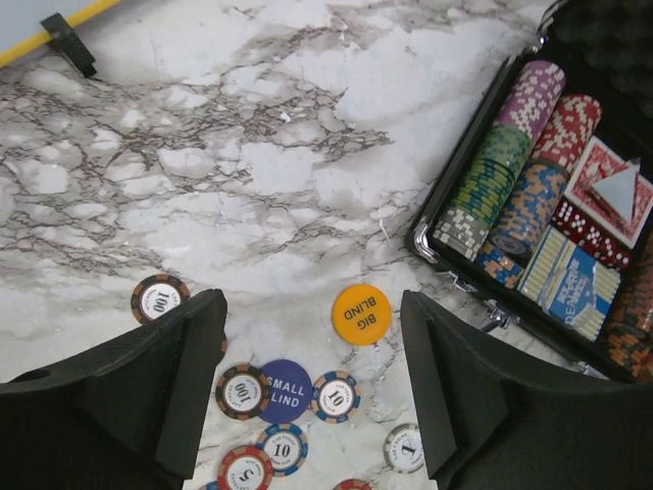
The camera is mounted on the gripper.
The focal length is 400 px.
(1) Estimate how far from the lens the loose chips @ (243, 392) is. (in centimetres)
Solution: 29.5
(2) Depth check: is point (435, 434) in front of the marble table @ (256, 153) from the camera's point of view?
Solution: Yes.
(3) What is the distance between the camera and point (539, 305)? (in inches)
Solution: 13.1
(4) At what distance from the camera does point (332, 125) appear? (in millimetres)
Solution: 325
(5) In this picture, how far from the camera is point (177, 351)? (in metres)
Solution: 0.103
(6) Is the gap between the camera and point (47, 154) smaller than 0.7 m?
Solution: Yes.
